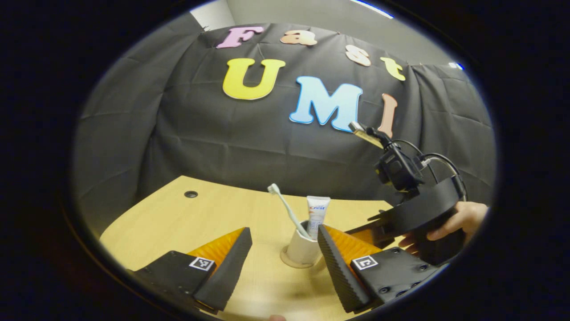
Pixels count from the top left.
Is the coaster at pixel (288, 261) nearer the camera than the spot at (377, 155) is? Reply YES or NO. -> YES
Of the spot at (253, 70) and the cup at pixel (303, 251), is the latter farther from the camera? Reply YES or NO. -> NO
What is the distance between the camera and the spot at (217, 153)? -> Roughly 74.0 cm
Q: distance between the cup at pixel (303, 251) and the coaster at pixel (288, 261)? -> Roughly 6.8 cm
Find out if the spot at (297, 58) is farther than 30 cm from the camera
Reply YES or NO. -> YES
